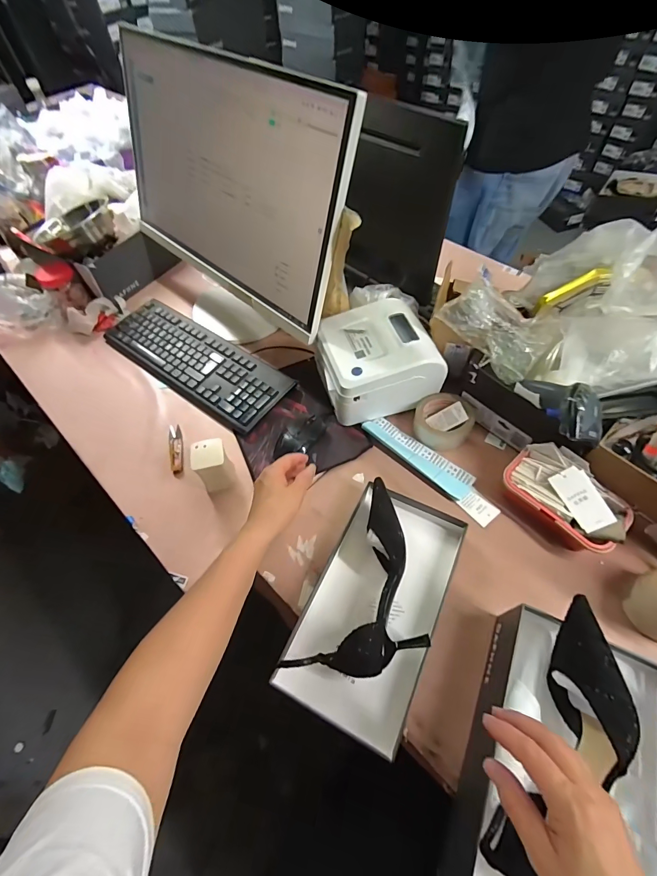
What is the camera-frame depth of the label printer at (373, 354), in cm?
68.4
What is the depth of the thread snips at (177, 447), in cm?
68.1
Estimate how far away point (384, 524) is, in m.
0.470
